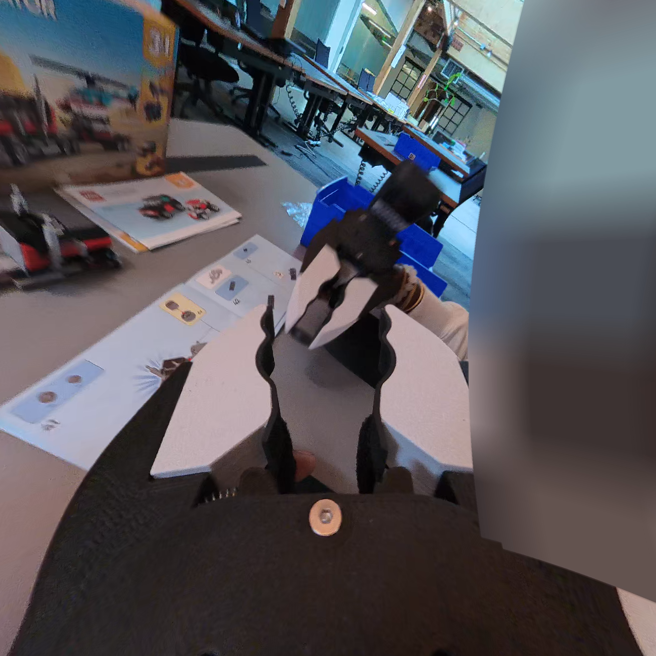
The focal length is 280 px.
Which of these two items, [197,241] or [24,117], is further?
[197,241]

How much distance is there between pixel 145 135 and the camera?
0.39 meters

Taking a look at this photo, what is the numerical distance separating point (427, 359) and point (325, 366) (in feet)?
0.90

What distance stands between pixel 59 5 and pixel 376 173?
5.05 m

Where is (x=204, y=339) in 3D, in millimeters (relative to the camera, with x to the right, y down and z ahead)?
(-134, 12, 300)

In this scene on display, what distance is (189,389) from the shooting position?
0.08 meters

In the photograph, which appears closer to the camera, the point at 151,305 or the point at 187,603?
the point at 187,603

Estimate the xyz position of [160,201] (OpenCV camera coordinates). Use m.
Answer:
(-0.252, -0.191, 0.414)

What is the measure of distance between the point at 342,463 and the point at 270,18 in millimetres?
6352

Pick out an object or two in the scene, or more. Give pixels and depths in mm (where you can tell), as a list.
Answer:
- partly built truck [53,245]: 234 mm
- bench [220,142]: 675 mm
- closed booklet [152,209]: 394 mm
- storage bin [340,206]
- open instruction sheet [142,340]: 267 mm
- set box [81,89]: 294 mm

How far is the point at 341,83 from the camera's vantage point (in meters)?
3.95

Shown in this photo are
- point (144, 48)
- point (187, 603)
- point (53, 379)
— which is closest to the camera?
point (187, 603)

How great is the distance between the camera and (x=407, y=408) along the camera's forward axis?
0.07 meters

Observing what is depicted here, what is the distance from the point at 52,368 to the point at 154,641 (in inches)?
10.48

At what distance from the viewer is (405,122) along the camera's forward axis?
4.89 metres

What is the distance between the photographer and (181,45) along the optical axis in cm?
219.6

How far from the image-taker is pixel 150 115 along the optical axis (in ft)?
1.24

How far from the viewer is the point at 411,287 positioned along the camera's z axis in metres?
0.35
